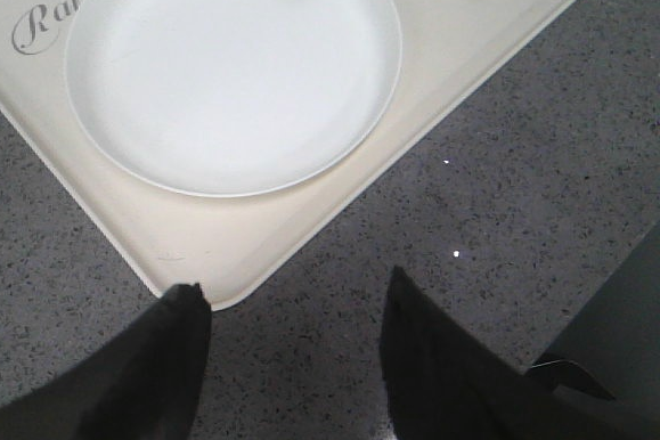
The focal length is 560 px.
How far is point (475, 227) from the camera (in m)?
0.283
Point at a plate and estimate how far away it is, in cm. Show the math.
Location: (228, 73)
Edges: (65, 72), (398, 72)
Apparent span = 398 − 65 = 333 px
Physical span ≈ 18.0 cm
Depth = focal length × physical span / apparent span = 560 × 18.0 / 333 = 30.3 cm
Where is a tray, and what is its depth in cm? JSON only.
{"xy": [471, 6], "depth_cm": 33.3}
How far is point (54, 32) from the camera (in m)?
0.342
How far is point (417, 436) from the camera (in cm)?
9.9
